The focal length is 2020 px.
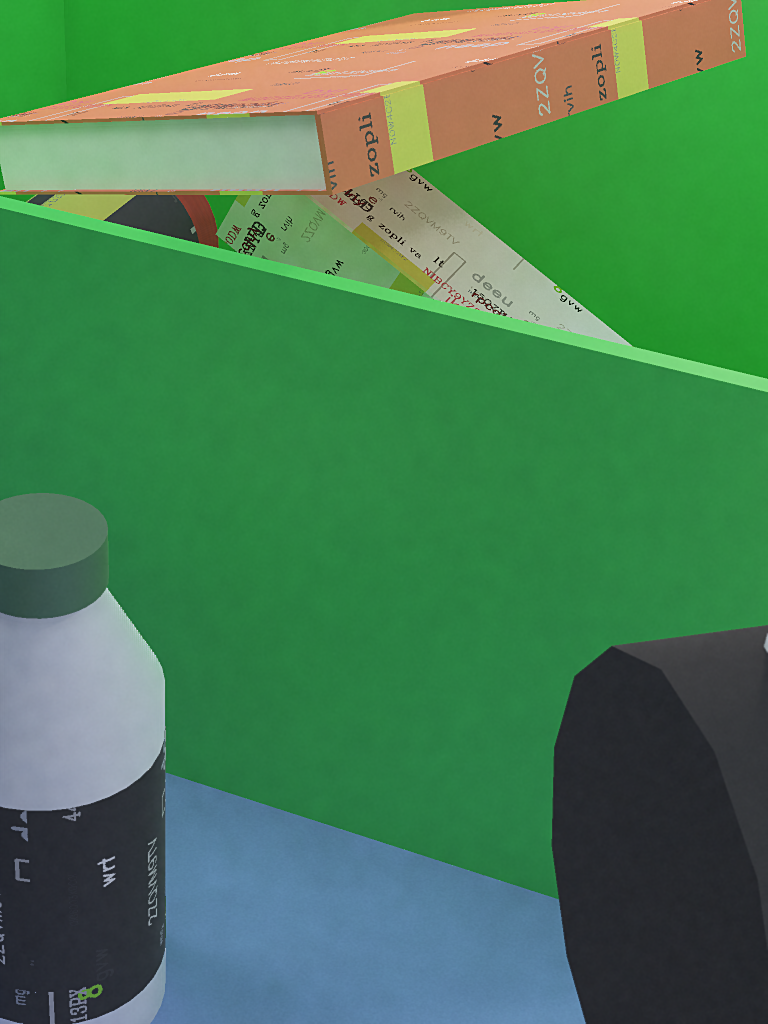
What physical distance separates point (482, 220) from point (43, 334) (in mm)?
307

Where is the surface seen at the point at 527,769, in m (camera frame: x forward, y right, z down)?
(0.537, 0.038, 0.069)

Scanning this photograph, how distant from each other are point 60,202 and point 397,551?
253 millimetres

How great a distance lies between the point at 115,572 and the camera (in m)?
0.558

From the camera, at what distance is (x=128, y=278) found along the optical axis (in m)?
0.506

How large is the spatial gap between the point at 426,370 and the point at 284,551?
0.240ft

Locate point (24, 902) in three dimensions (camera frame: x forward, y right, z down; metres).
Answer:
(0.466, -0.083, 0.090)

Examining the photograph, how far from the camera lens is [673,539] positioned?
1.586ft

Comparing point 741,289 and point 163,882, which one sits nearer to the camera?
point 163,882

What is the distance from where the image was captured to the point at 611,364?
46.6cm

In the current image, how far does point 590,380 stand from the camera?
0.470 m

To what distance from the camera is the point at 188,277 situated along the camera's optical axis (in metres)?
0.499

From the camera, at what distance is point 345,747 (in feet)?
1.832

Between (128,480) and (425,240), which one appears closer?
(128,480)

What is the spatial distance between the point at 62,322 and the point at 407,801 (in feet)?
0.531

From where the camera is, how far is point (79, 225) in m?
0.505

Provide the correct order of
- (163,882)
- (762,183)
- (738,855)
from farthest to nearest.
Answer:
(762,183)
(163,882)
(738,855)
